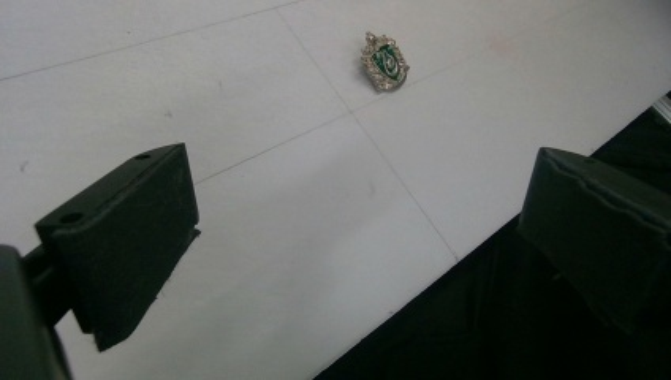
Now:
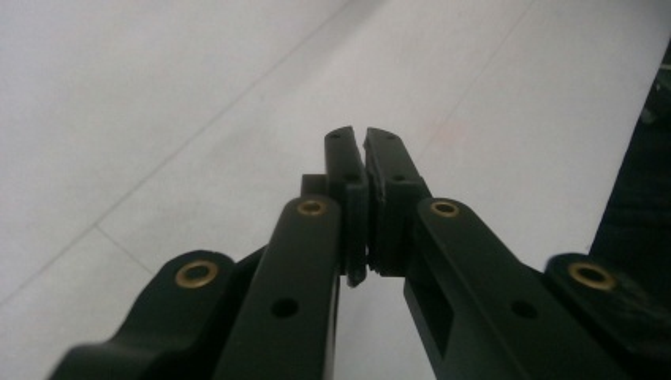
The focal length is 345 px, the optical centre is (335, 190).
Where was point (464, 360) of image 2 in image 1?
on the gripper
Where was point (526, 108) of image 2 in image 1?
[565, 58]
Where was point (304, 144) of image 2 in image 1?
[405, 18]
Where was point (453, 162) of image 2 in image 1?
[501, 65]
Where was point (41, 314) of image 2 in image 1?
[238, 34]
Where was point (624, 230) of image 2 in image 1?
[624, 160]
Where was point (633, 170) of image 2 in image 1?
[645, 133]
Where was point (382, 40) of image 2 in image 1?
out of view
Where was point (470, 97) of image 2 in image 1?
[525, 37]
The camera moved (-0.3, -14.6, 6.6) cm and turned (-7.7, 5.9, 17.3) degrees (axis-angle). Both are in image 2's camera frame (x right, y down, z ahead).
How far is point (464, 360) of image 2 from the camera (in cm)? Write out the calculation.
Match in image 1: it moves with the camera, so can't triangulate
Depth ≈ 6.0 cm
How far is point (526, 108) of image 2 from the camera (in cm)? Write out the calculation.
Match in image 1: (565, 58)
Lens distortion: small
Without the rotation = (565, 58) rotated by (7.7, -5.9, -17.3) degrees = (476, -49)
Parallax in y = -49 − 108 = -157 px
Pixels from centre = -49 − 190 = -239 px
Depth = (focal length × move down − pixels from centre × move ahead) ÷ parallax = (345 × (-14.6) − (-239) × 6.6) ÷ (-157) = (-5037 − (-1577.4)) ÷ (-157) = -3459.6 ÷ (-157) = 22.0 cm
